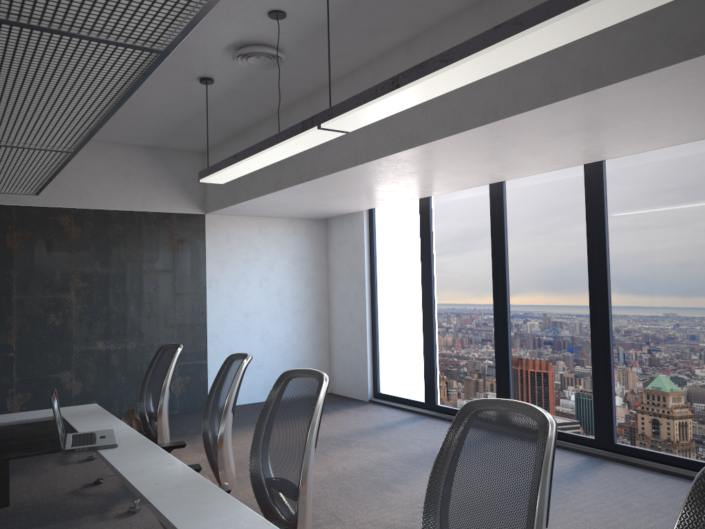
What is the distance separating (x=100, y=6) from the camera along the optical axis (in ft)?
5.51

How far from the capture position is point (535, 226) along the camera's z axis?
236 inches

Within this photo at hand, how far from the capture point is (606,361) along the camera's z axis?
5323 millimetres

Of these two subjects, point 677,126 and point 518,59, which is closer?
point 518,59

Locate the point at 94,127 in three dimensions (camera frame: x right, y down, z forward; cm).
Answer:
(-119, -63, 281)

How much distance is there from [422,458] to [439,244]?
263 centimetres

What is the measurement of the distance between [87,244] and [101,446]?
15.4 feet

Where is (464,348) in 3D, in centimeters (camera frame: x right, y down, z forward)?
(125, 94, 680)

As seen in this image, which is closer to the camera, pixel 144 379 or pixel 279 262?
pixel 144 379

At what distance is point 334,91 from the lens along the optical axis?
5.39 metres

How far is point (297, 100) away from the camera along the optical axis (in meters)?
5.92

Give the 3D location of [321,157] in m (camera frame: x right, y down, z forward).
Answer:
(-0.29, -0.98, 5.57)

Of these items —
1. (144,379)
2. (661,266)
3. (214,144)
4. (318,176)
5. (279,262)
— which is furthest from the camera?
(279,262)

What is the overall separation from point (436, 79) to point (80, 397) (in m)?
6.08

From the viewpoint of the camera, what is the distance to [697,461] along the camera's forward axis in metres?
4.69

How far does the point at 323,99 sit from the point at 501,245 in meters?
2.36

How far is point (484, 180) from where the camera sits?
594 centimetres

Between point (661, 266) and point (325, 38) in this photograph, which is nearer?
point (325, 38)

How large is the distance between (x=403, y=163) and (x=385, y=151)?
0.33m

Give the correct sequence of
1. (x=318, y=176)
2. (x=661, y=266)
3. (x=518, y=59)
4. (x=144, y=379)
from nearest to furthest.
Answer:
1. (x=518, y=59)
2. (x=144, y=379)
3. (x=661, y=266)
4. (x=318, y=176)

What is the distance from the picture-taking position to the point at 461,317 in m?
6.83

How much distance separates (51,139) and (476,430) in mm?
2536

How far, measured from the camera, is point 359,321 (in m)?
8.35
